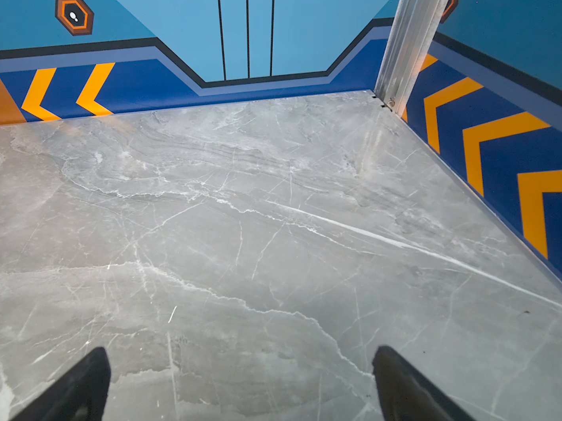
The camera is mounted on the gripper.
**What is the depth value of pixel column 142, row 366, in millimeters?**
158

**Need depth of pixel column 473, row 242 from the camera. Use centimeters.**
24.7

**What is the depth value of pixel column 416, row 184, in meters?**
0.291

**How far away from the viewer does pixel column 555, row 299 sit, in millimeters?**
219

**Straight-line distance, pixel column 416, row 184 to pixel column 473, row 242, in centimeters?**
7.0

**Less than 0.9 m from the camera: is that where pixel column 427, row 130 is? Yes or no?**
Yes

